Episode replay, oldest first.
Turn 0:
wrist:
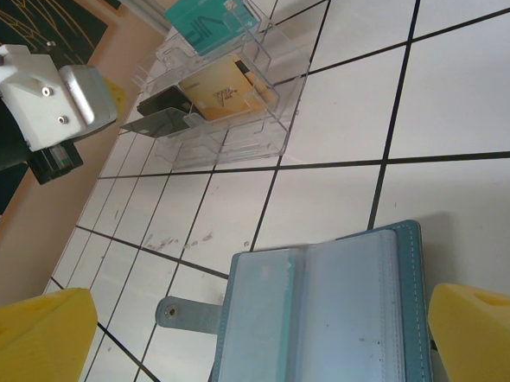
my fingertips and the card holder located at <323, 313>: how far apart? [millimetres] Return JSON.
{"estimate_mm": 115}
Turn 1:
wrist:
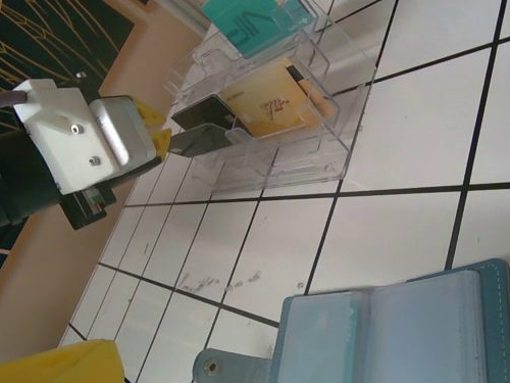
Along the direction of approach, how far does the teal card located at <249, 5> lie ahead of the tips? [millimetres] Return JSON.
{"estimate_mm": 259}
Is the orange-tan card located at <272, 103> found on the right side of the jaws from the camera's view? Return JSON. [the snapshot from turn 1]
{"estimate": false}
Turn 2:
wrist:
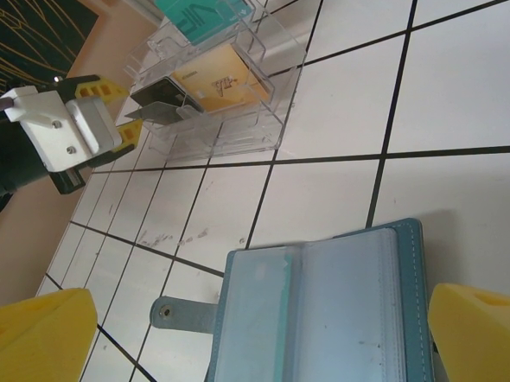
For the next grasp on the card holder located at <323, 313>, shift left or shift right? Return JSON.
{"estimate": "right"}
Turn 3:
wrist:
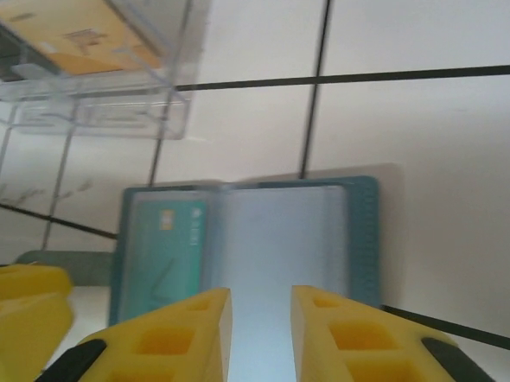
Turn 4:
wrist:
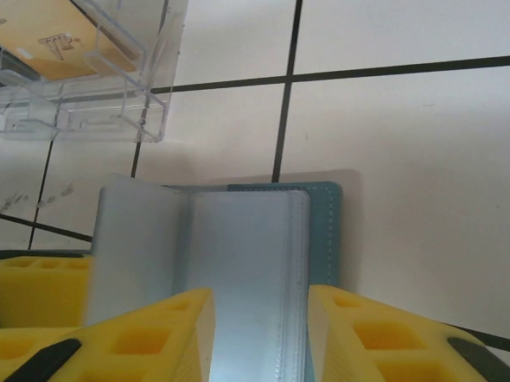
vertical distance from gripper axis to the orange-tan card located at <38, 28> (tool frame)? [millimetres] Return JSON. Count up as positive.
{"up_mm": 64}
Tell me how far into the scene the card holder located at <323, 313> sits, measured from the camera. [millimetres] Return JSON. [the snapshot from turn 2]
{"estimate_mm": 186}
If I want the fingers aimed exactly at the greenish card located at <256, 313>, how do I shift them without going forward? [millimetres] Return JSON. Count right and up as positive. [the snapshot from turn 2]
{"right_mm": -1, "up_mm": -106}
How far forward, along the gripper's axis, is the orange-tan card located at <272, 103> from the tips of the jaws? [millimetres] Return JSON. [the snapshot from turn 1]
{"estimate_mm": 238}
